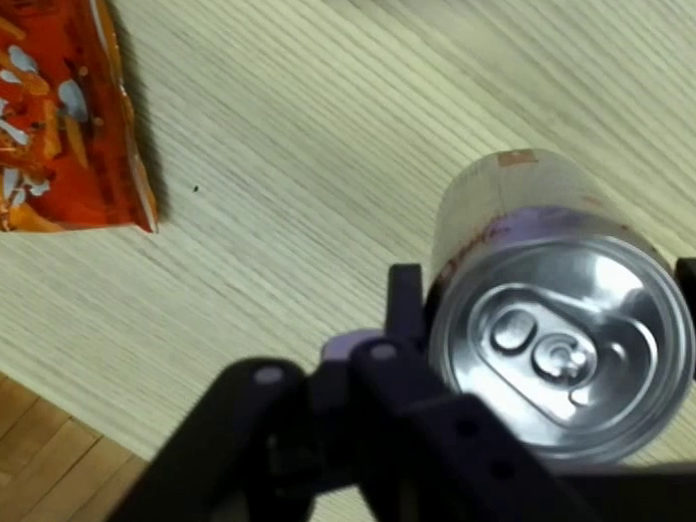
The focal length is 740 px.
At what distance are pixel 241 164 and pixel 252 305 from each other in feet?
0.224

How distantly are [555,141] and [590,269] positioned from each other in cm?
18.1

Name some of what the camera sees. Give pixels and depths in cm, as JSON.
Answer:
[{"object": "orange snack bag", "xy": [17, 101], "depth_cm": 28.5}]

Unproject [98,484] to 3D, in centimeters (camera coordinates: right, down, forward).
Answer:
(-41.6, 37.5, 130.3)

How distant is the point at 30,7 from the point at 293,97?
0.338 feet

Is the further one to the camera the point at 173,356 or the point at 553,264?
the point at 173,356

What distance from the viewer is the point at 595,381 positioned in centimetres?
15.1

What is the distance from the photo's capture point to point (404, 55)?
306mm

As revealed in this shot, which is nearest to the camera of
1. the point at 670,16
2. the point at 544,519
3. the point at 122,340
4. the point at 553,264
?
the point at 544,519

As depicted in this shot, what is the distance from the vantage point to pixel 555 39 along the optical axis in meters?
0.298

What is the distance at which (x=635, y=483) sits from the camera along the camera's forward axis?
0.308 feet

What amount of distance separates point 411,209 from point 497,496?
25.2 cm

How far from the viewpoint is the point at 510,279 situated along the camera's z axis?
0.149m

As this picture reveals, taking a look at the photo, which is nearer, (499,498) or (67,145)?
(499,498)

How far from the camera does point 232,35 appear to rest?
30.9 centimetres

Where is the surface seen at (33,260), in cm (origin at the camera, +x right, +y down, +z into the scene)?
(-14.3, -0.1, 35.3)

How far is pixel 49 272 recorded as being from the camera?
35.5 centimetres

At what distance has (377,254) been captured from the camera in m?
0.339
